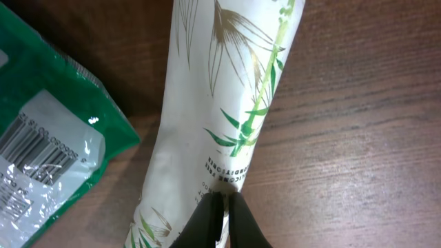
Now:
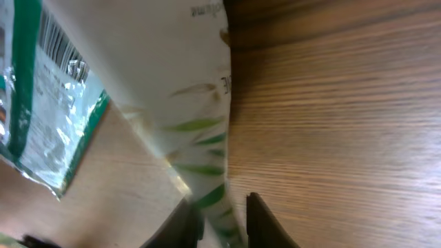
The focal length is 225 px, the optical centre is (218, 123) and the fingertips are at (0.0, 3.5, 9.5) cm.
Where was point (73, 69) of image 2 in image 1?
[43, 172]
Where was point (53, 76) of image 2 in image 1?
[7, 179]
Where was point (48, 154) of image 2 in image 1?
out of view
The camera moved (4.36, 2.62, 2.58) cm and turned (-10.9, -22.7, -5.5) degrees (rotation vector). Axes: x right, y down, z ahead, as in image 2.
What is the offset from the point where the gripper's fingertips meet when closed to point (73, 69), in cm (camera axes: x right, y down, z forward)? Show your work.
In image 1: (43, 172)
Lens distortion: small
With the camera's turn undone = (43, 172) rotated by (10.9, 22.7, 5.5) degrees = (157, 113)
Disparity in x = 157 - 73 = 84 px
Pixels from centre = 157 - 218 = -61 px
Depth = (focal length · move right - pixels from centre · move ahead) / disparity = (225 · 4.36 - (-61) · 2.58) / 84 = (981 - (-157.38)) / 84 = 1138.38 / 84 = 13.6 cm
Right of the camera = (x - centre x) · depth / focal length = (73 - 218) · 13.6 / 225 = -8.8 cm
Down from the camera = (y - centre y) · depth / focal length = (69 - 123) · 13.6 / 225 = -3.3 cm
From the fingertips = (right, down, depth) - fingertips = (-8.8, -3.3, 13.6) - (0.0, 3.5, 9.5) = (-8.8, -6.8, 4.1) cm
Between the fingers? no
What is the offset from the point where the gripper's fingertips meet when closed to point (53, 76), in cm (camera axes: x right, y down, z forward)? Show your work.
In image 1: (7, 179)
Lens distortion: small
With the camera's turn undone = (7, 179) rotated by (10.9, 22.7, 5.5) degrees = (135, 115)
Disparity in x = 135 - 53 = 82 px
Pixels from centre = 135 - 218 = -83 px
Depth = (focal length · move right - pixels from centre · move ahead) / disparity = (225 · 4.36 - (-83) · 2.58) / 82 = (981 - (-214.14)) / 82 = 1195.14 / 82 = 14.6 cm
Right of the camera ≈ -10.9 cm
Down from the camera ≈ -3.1 cm
From the fingertips = (right, down, depth) - fingertips = (-10.9, -3.1, 14.6) - (0.0, 3.5, 9.5) = (-10.9, -6.6, 5.1) cm
Between the fingers? no
